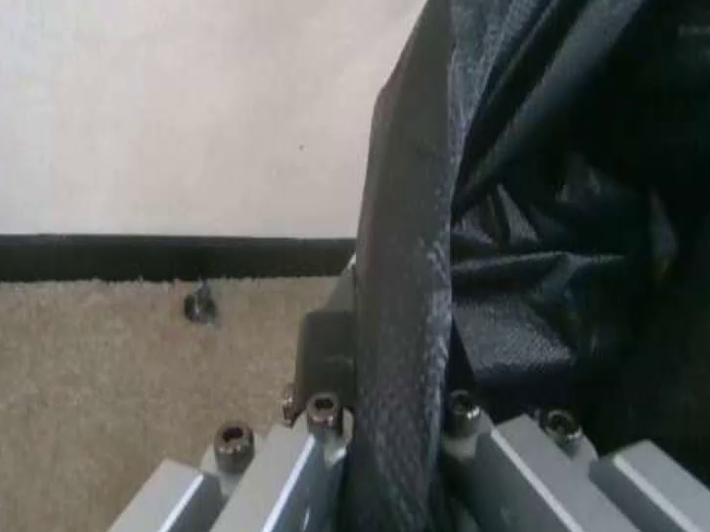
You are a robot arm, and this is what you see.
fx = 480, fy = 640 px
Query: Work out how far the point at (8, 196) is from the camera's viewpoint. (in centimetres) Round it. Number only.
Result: 45
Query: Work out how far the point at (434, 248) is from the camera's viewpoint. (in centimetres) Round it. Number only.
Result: 10
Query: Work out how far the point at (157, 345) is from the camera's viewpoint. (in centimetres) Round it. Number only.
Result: 54
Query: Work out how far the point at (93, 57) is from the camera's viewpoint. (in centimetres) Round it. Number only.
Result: 39
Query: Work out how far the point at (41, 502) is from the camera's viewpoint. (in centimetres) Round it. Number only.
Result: 43
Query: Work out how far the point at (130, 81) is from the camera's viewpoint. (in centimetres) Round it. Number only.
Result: 41
